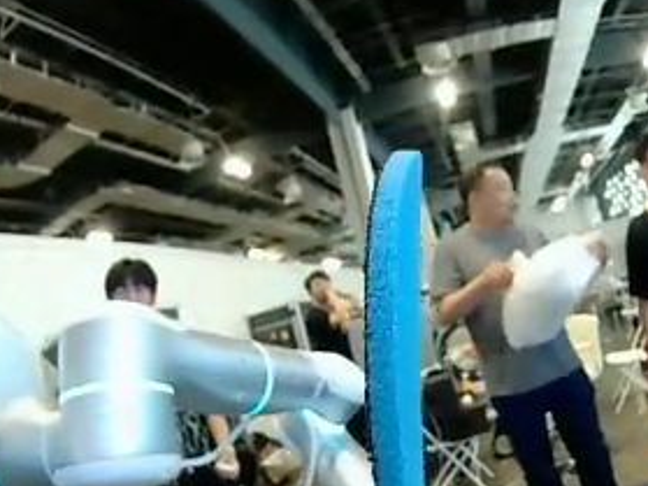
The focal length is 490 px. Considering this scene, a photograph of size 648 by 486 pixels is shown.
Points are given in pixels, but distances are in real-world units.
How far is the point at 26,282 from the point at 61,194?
2278 mm

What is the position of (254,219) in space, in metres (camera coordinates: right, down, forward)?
(-0.966, -0.340, 6.770)

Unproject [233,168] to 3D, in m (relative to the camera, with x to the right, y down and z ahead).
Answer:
(-1.105, -0.922, 5.855)

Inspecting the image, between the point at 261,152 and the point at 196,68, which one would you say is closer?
the point at 196,68

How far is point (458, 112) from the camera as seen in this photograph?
6565 millimetres

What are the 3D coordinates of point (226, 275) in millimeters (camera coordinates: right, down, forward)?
(-1050, 319, 5203)

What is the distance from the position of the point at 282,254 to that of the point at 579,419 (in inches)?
223.25

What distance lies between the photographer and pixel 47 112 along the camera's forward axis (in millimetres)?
4004

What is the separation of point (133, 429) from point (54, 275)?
11.304ft

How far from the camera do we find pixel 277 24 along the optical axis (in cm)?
425.0

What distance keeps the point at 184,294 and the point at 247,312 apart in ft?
3.10

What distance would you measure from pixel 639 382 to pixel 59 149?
5.82 m

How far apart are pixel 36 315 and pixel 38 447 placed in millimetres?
3138

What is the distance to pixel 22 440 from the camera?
1.395 ft

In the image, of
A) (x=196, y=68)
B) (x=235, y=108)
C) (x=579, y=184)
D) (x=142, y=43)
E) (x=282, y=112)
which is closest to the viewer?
(x=142, y=43)

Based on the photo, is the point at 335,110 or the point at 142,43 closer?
the point at 142,43

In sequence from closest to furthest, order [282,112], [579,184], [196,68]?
1. [196,68]
2. [282,112]
3. [579,184]

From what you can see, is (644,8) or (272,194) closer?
(644,8)

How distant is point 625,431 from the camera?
2.85 metres

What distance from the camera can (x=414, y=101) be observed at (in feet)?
18.82

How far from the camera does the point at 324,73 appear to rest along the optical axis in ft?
16.58

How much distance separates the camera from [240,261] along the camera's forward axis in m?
5.49

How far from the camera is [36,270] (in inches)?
123.66
